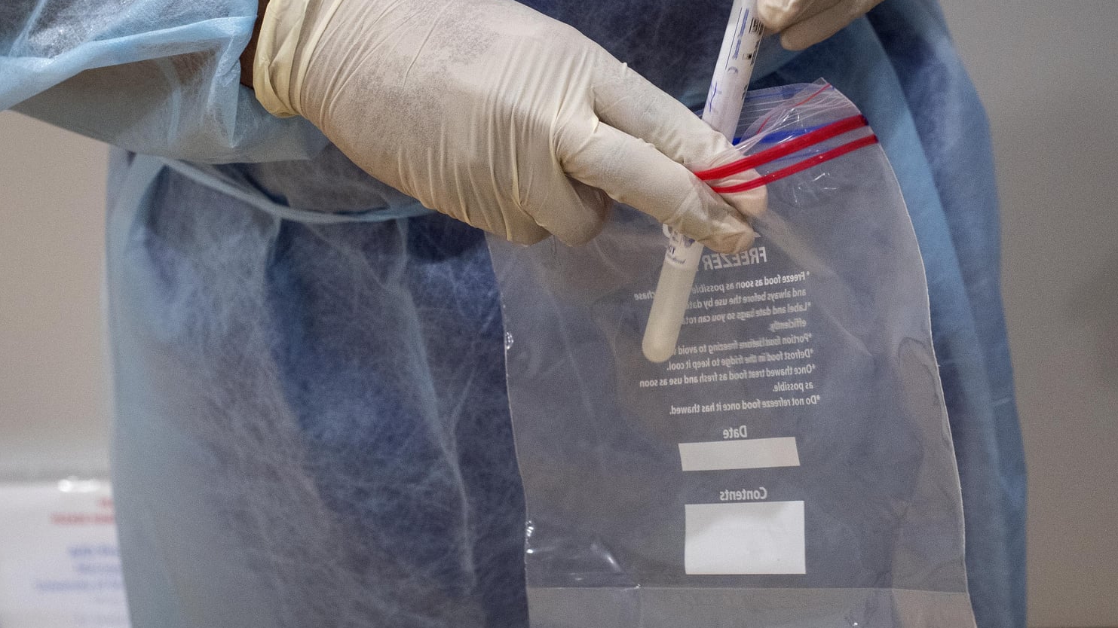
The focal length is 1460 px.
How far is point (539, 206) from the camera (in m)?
0.472
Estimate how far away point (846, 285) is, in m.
0.488
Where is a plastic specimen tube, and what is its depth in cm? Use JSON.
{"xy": [724, 123], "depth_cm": 48.2}
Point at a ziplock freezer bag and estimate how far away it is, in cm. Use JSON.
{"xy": [744, 434], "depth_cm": 49.7}
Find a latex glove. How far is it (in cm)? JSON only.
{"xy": [480, 102], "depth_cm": 46.1}
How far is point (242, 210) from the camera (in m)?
0.546
